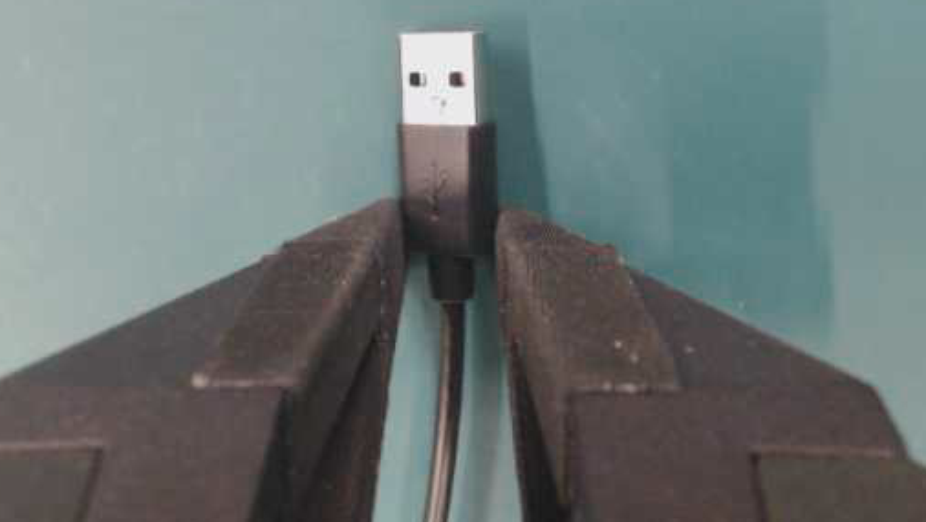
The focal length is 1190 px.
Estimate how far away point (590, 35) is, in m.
0.176
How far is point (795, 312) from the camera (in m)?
0.178
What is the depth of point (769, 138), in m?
0.175
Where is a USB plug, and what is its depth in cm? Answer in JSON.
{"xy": [443, 119], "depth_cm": 17.7}
